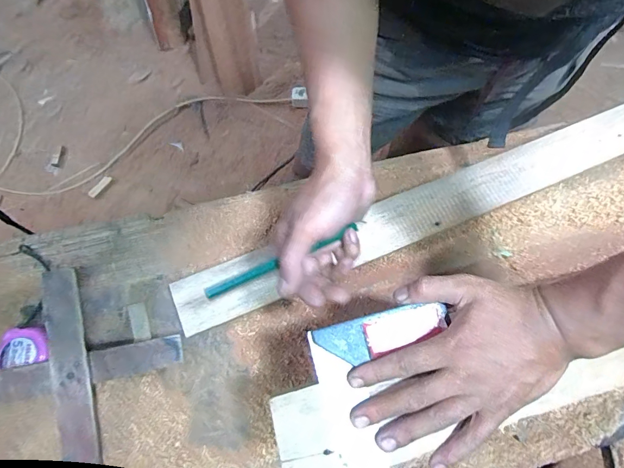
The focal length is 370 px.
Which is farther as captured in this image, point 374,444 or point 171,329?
point 171,329

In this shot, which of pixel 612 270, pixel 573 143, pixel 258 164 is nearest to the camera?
pixel 612 270

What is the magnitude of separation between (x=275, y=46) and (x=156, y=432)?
1314 mm

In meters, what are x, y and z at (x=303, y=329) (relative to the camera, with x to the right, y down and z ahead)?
(-0.009, 0.129, 0.499)

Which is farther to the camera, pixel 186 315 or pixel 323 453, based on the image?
pixel 186 315

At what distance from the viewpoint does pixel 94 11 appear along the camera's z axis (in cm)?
146.3

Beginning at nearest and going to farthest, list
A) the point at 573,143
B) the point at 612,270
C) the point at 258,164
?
the point at 612,270 < the point at 573,143 < the point at 258,164

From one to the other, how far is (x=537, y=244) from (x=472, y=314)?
327 mm

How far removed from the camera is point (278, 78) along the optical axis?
134.0cm

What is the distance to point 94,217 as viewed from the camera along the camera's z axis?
1.164 m

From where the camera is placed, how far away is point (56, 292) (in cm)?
44.5

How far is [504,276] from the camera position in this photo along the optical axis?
51.5cm

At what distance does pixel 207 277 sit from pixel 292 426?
0.851 feet

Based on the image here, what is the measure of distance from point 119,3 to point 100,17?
0.317 ft

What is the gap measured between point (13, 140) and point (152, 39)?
1.984ft

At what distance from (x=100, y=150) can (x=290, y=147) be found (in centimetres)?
63.1

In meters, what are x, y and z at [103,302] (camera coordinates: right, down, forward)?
(-0.278, 0.091, 0.513)

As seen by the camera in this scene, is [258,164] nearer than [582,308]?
No

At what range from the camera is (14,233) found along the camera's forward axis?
1302 mm

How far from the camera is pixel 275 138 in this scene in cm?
126.6

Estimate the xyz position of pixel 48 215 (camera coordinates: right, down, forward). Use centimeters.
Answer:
(-80.4, -5.6, 118.2)

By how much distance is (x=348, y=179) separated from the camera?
31.9 cm

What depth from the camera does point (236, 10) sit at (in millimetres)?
1145
